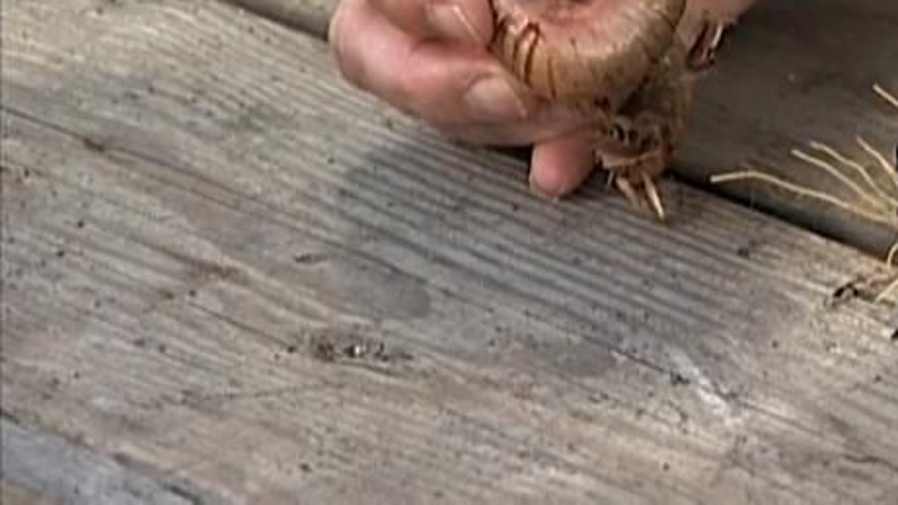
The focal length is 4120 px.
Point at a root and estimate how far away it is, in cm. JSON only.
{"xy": [789, 190], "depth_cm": 85.5}
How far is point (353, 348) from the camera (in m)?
0.81
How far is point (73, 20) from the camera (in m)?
0.92
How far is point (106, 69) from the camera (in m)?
0.90
